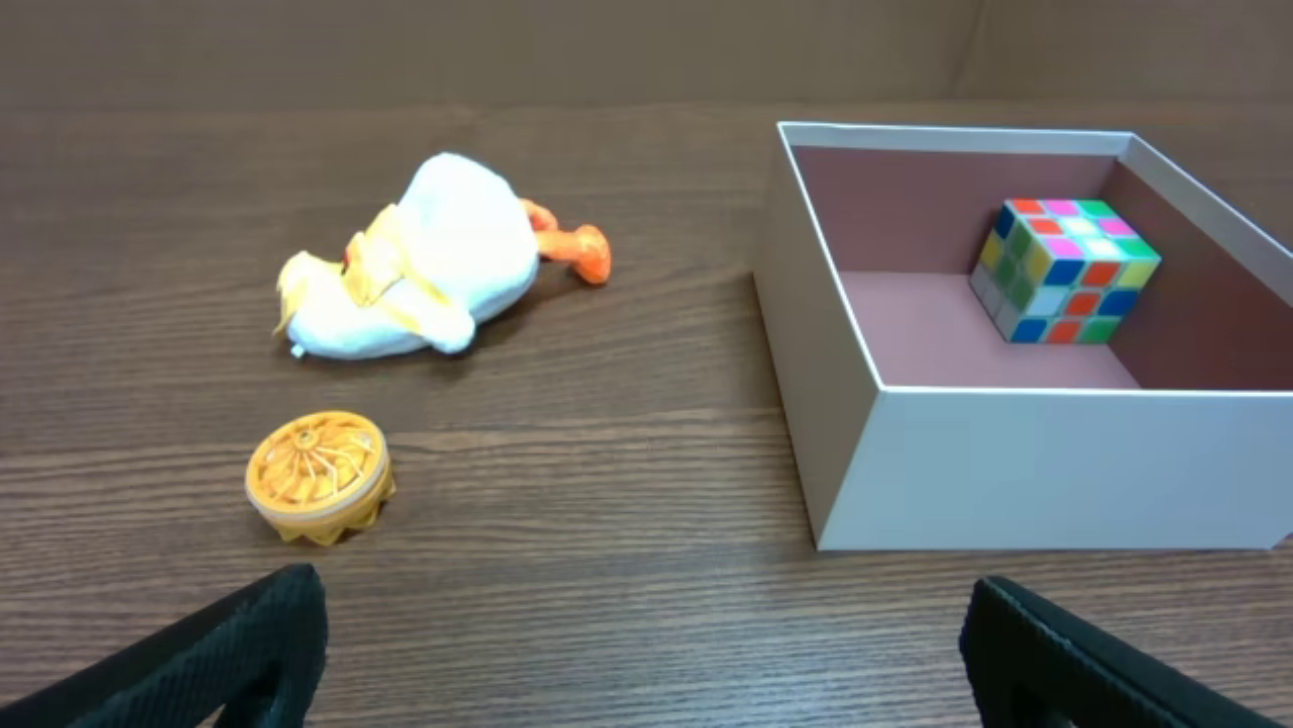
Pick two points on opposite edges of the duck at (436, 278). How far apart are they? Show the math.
Physical size ≈ 7.5 cm
Edges: (400, 201), (468, 343)
Size in the image = √((468 - 400)² + (343 - 201)²) = 157 px
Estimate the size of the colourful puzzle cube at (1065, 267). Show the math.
Physical size ≈ 7.6 cm
Edges: (1063, 343), (1067, 201)
Size in the image = √((1067 - 1063)² + (343 - 201)²) = 142 px
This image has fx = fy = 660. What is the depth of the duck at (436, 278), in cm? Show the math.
Depth = focal length × physical size / size in the image = 660 × 7.5 / 157 = 31.5 cm
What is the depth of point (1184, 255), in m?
0.308
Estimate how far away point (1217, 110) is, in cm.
61.3
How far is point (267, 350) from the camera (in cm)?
33.1
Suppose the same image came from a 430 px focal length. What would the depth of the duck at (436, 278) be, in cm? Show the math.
Depth = focal length × physical size / size in the image = 430 × 7.5 / 157 = 20.5 cm
